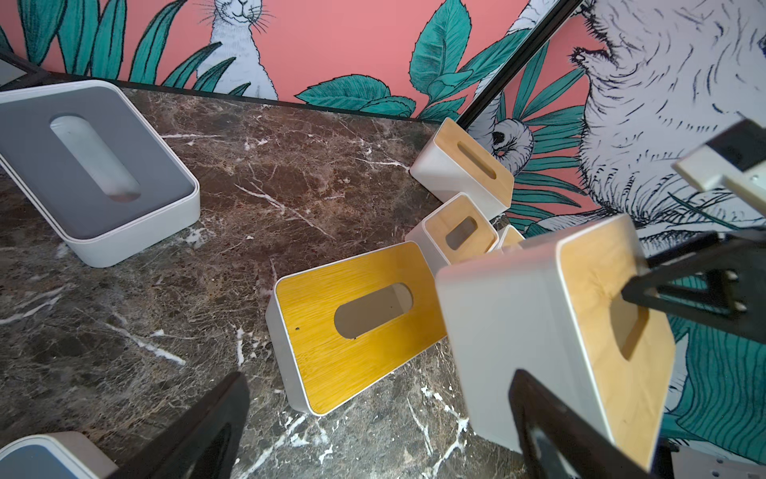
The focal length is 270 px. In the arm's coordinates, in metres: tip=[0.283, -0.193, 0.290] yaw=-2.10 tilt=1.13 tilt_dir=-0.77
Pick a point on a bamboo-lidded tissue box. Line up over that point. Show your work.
Bamboo-lidded tissue box: pixel (352, 313)
Spot straight below the gripper: (262, 415)
Offset right in the picture ≈ 0.059 m
Offset up in the picture ≈ 0.085 m
Picture right, in the arm's axes = (cos(yaw), sin(yaw)) = (cos(-2.10), sin(-2.10)) = (-0.505, -0.863)
Picture up, in the arm's axes = (-sin(yaw), cos(yaw)) = (0.863, -0.505)
Move = offset right × picture right + offset up × picture up = 0.059 × (-0.505, -0.863) + 0.085 × (0.863, -0.505) = (0.044, -0.094) m
Target = tip + move = (0.283, -0.193) + (0.044, -0.094) = (0.327, -0.287) m
Length of the move = √(0.044² + (-0.094)²) = 0.104 m
Already lined up (within 0.02 m)? 0.104 ≥ 0.02, so no
